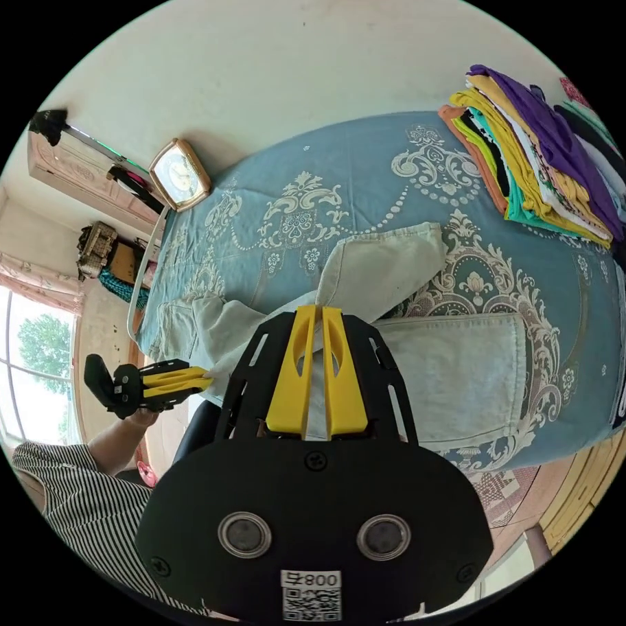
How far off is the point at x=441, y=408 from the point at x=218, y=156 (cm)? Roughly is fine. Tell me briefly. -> Just about 137 centimetres.
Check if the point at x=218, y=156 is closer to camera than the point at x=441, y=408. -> nope
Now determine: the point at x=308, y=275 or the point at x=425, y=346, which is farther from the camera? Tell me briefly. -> It's the point at x=308, y=275.
